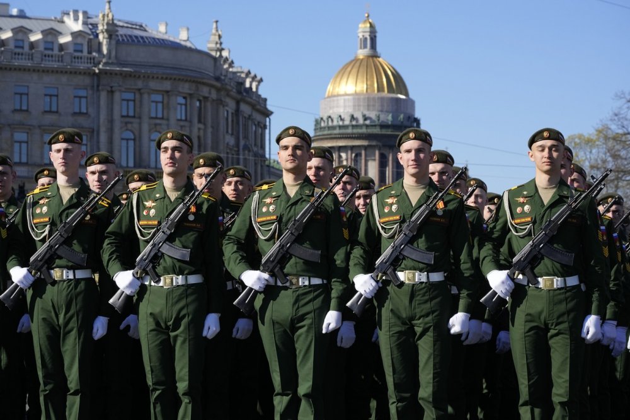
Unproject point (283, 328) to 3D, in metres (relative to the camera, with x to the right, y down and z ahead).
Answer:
(-0.28, 1.08, 10.28)

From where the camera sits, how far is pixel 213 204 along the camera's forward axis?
10.6m

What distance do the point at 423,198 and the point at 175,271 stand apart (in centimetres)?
236

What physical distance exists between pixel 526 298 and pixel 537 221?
2.35ft

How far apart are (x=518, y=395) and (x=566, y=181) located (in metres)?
2.51

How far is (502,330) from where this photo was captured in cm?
1211

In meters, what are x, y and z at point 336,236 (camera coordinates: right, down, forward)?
(0.20, 0.24, 10.43)

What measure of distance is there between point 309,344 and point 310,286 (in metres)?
0.52

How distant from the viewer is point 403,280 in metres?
10.2

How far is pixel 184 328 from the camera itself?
33.3ft

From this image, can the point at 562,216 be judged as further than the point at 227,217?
No

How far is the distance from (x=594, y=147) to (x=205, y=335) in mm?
61123

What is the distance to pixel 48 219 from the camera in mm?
10859

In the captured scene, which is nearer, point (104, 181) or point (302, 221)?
point (302, 221)

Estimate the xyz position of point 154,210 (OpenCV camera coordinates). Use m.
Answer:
(-1.49, 0.01, 10.55)

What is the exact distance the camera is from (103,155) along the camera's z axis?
12930mm

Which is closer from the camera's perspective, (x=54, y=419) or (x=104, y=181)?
(x=54, y=419)

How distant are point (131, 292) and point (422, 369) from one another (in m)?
2.70

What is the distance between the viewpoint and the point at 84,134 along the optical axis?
79.7 meters

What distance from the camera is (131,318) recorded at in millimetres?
10875

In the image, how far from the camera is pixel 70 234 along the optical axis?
10.7m
